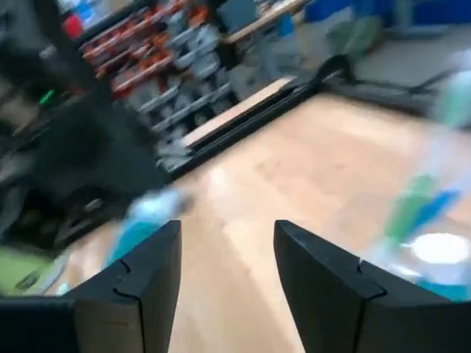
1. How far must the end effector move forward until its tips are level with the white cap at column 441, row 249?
5.5 cm.
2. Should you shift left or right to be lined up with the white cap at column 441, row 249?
Right.
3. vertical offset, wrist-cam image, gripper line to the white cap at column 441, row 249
Down 4.4 cm.
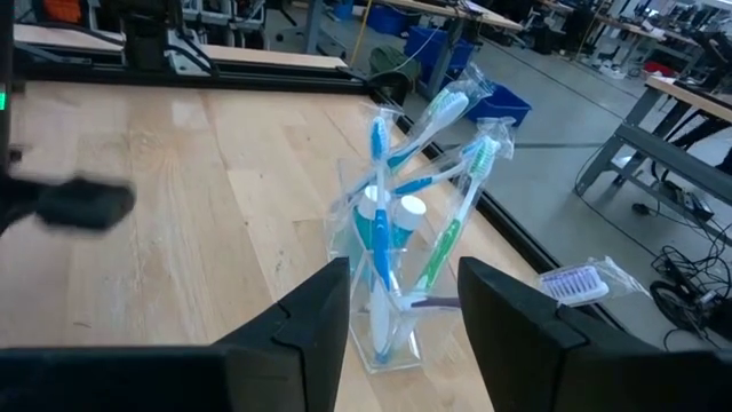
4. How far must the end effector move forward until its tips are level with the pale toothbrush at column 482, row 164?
17.1 cm.
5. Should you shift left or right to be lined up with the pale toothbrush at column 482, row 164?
Right.
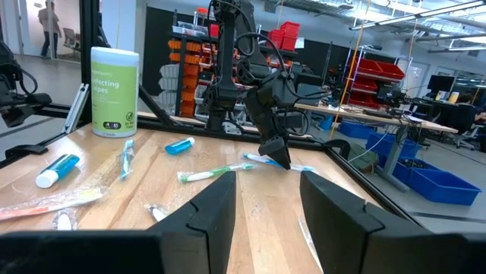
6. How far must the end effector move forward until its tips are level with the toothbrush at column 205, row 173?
35.8 cm.
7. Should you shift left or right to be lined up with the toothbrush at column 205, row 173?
Left.
